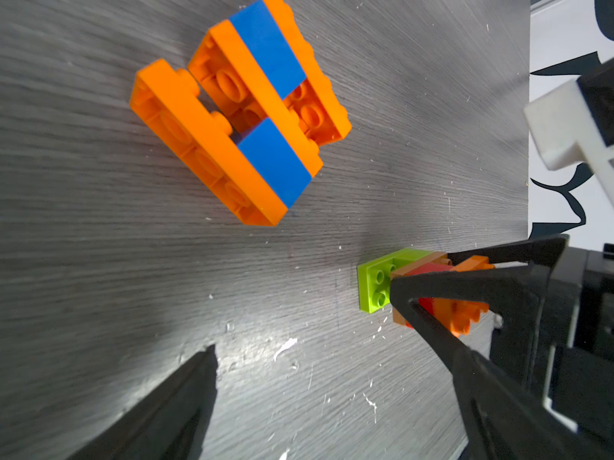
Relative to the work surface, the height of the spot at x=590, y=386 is 12.1 centimeters.
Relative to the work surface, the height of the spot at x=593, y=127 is 12.1 centimeters.
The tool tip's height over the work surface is 5.6 centimeters.
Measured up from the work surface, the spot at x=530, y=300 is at 10.7 centimeters.
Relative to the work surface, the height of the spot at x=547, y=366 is 11.1 centimeters.
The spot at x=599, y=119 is 12.2 centimeters above the work surface.
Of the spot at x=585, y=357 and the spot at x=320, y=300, the spot at x=585, y=357 is higher.
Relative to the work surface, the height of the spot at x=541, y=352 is 11.0 centimeters.
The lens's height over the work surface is 12.7 centimeters.
